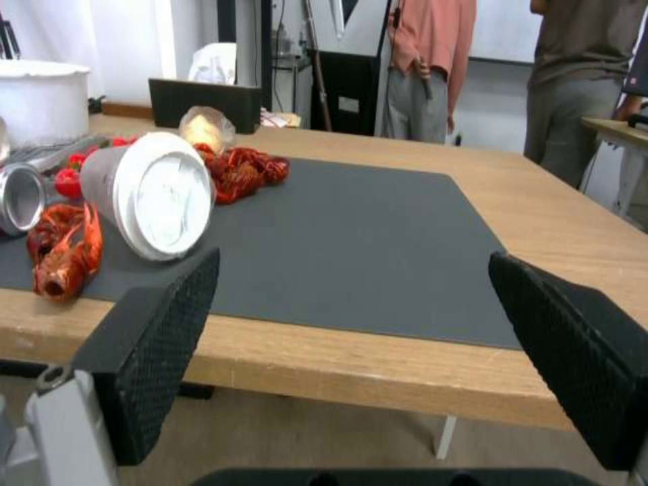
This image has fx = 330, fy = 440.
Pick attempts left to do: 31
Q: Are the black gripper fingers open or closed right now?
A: Open, holding nothing
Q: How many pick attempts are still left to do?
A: There are 31 pick attempts left to do.
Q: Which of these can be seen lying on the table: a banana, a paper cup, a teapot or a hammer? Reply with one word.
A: Cup
Q: Which sits further from the lens, the mat at 350,237 or the spot at 252,173? Answer in a sentence.
A: My answer is the spot at 252,173.
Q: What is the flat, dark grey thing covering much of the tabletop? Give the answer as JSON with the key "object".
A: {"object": "mat"}
